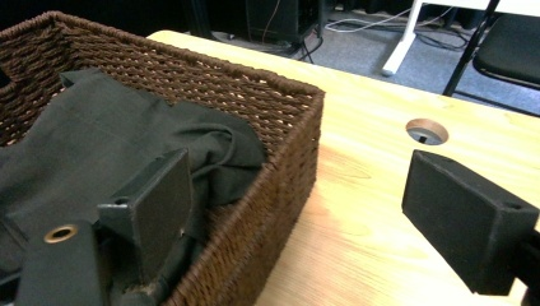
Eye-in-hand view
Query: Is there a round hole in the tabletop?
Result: Yes, there is.
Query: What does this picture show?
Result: A gripper's black fingers are seen over a light wooden table with a brown woven basket holding dark fabric, with a carpeted floor, cables and furniture in the background.
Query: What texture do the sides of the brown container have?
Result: They have a woven, wicker-like texture.
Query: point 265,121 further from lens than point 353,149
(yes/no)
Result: no
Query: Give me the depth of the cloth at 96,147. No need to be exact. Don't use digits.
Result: two hundred seventy-nine millimetres
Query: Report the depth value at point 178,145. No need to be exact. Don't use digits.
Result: two hundred forty-seven millimetres
